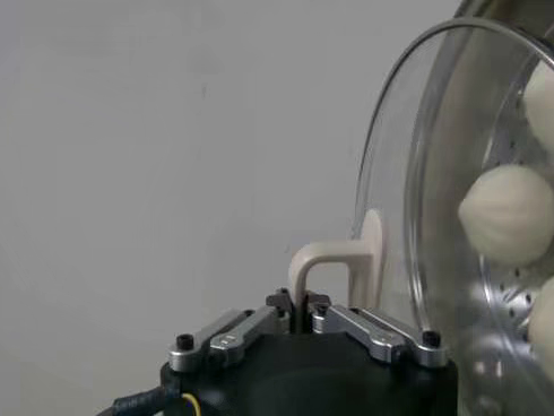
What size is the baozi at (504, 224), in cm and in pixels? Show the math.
Physical size ≈ 7.0 cm
Edge pixels: (484, 255), (538, 174)
Size in the image = √((538 - 484)² + (255 - 174)²) = 97 px
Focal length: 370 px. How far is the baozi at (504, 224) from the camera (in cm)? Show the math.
Distance = focal length · physical size / size in the image = 370 · 7.0 / 97 = 26.7 cm
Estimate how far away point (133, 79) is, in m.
0.545
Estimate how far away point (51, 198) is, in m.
0.552
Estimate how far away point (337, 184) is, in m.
0.554
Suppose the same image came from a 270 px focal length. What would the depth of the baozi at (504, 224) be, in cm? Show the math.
Distance = focal length · physical size / size in the image = 270 · 7.0 / 97 = 19.5 cm
